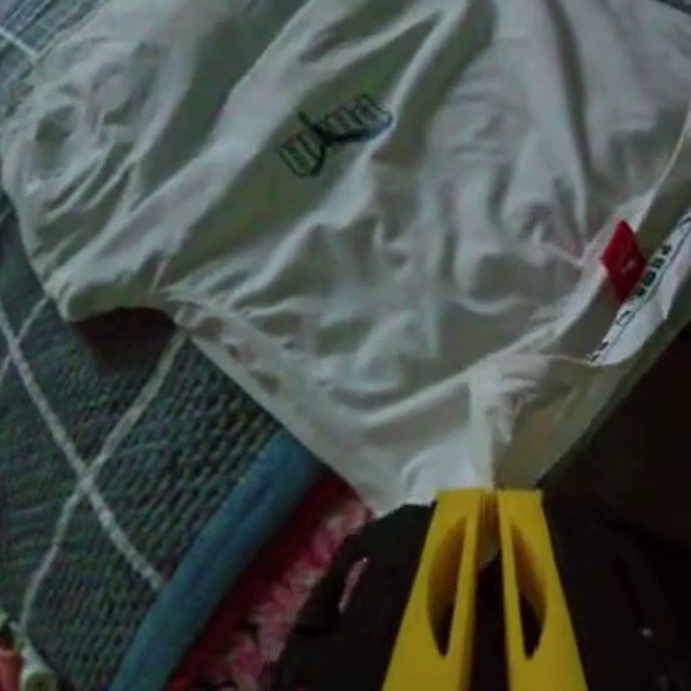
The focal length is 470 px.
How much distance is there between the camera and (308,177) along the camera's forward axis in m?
0.356

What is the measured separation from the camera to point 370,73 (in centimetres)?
35.7

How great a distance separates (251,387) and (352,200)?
14.3cm

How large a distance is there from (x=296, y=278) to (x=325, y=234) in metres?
0.035

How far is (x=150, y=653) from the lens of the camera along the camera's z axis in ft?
0.968

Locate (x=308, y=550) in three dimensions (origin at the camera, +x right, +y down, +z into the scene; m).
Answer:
(-0.028, 0.126, 0.285)

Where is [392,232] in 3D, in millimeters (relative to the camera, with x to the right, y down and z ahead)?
(29, -76, 322)

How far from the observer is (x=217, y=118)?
1.317ft

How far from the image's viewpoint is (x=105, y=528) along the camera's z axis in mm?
334

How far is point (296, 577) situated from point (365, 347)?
0.153 m

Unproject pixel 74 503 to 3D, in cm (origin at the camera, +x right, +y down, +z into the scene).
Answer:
(-22.9, 10.9, 35.5)

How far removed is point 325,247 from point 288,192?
6.0cm

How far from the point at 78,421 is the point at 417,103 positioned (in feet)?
1.165

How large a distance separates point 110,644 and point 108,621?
0.020 metres

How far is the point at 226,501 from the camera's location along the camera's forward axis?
30.2 cm

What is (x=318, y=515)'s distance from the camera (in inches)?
11.32

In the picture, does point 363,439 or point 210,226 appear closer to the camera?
point 363,439

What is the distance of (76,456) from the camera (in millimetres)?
366

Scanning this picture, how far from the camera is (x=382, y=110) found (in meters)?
0.356

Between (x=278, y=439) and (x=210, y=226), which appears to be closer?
(x=278, y=439)
